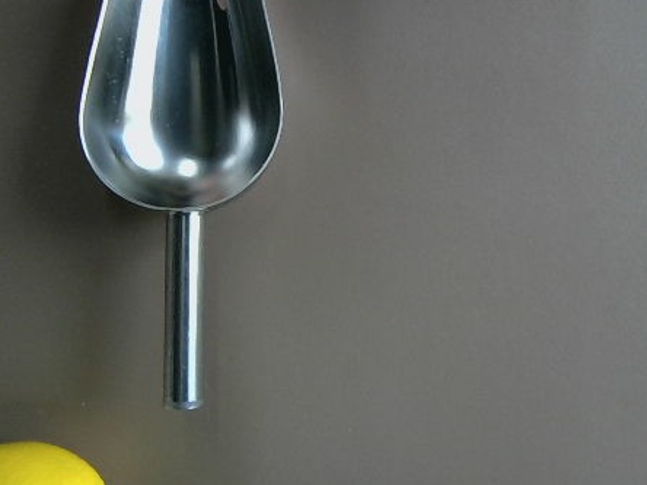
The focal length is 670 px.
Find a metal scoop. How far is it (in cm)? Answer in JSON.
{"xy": [181, 114], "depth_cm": 35.0}
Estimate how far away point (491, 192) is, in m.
0.382
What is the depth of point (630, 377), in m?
0.393
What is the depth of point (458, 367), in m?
0.386
